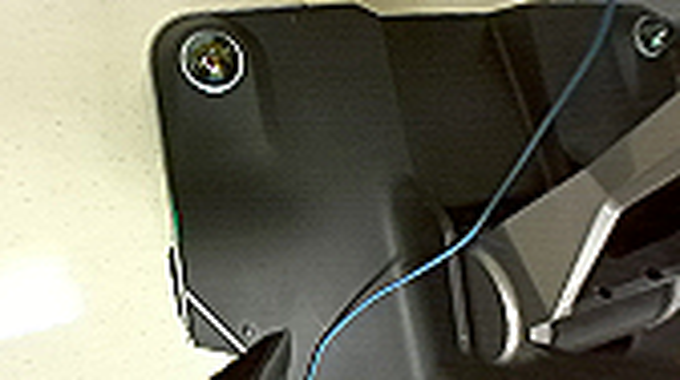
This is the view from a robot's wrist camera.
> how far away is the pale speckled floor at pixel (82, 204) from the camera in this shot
~54.7 cm
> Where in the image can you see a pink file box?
no pink file box visible
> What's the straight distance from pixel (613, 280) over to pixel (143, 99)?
~61.8 cm
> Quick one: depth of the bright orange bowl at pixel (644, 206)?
not in this picture
